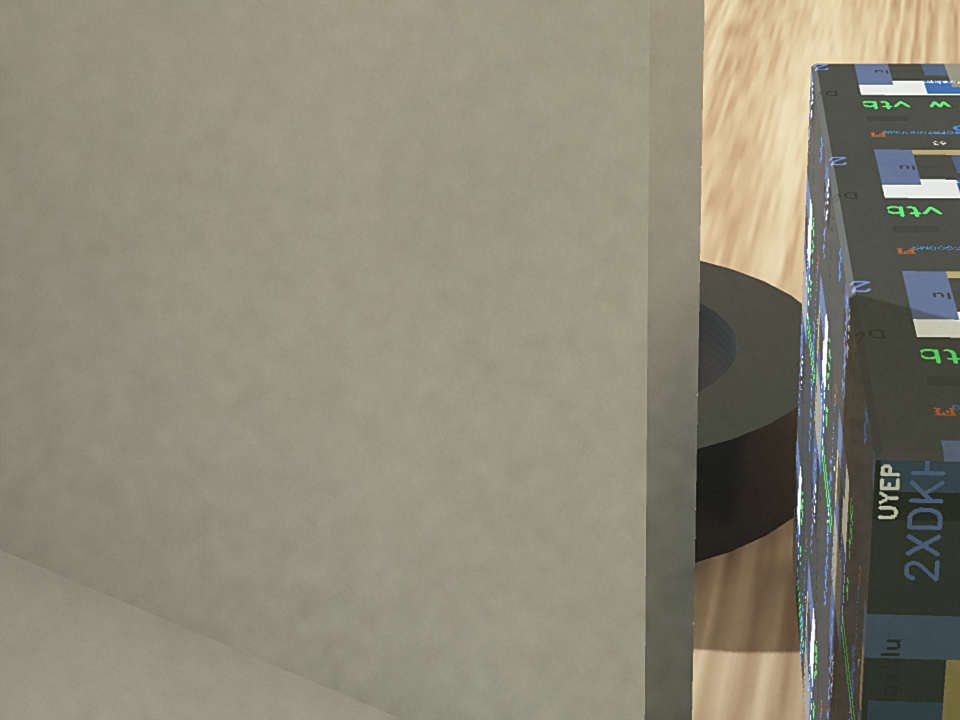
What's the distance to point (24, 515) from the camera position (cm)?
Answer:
about 38.6cm
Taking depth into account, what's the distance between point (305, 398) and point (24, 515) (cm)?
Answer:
about 8.2cm
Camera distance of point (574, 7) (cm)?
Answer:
about 27.3cm
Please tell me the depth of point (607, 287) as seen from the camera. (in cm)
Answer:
about 28.5cm
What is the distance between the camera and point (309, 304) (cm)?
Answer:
about 32.2cm
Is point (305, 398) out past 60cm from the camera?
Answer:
no
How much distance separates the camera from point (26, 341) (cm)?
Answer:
about 36.9cm
